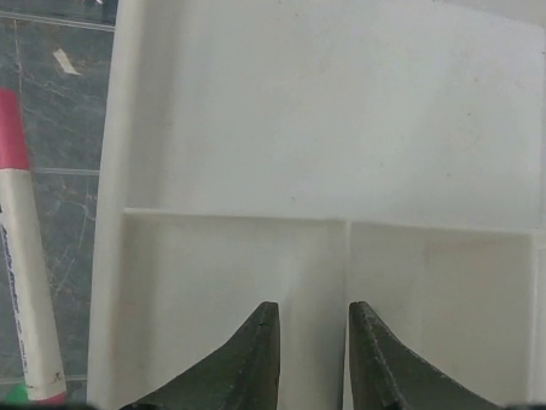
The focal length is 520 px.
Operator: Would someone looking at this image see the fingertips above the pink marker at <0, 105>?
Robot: No.
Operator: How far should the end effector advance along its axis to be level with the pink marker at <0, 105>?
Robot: That'd be 3 inches.
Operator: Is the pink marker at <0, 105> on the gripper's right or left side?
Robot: I'd say left.
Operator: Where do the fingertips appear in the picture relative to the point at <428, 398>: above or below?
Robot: In the picture, the fingertips are above the point at <428, 398>.
